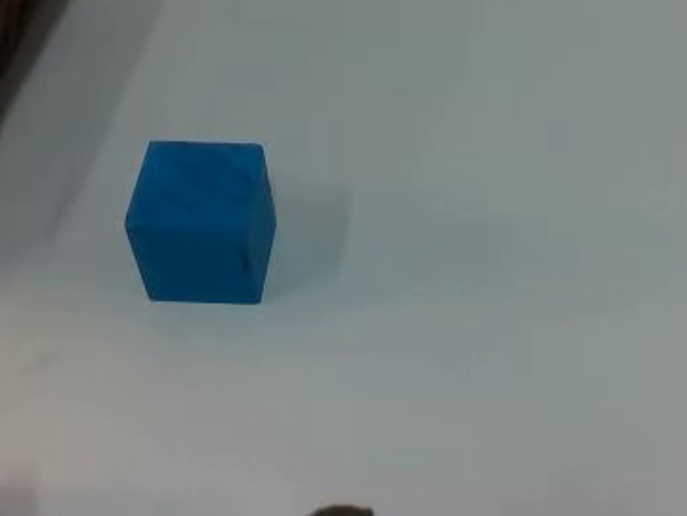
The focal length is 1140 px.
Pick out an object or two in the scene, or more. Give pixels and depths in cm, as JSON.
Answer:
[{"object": "large blue cube", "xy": [204, 221], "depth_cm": 46.9}]

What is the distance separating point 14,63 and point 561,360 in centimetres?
33.4

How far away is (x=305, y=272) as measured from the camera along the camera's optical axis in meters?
0.512

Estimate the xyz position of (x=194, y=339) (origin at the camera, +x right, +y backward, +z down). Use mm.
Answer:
(-63, -492, 35)

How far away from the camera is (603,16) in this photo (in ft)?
2.032

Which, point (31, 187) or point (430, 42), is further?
point (430, 42)

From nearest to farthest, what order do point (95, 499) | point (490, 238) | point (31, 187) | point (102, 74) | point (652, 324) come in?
point (95, 499) → point (652, 324) → point (490, 238) → point (31, 187) → point (102, 74)

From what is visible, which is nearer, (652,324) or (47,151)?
(652,324)

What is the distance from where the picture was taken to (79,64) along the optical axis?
0.617 metres

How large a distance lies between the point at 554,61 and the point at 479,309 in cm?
17.2

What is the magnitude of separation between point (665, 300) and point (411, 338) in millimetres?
112

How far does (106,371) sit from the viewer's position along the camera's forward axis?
0.484 m

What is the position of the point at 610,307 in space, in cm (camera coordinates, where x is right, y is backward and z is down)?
(11.5, -48.7, 2.2)

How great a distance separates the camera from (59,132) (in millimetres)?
582

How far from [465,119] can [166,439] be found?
223 mm

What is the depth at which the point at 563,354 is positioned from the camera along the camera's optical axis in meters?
0.473

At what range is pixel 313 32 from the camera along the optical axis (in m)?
0.623

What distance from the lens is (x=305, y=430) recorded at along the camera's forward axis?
0.458 m
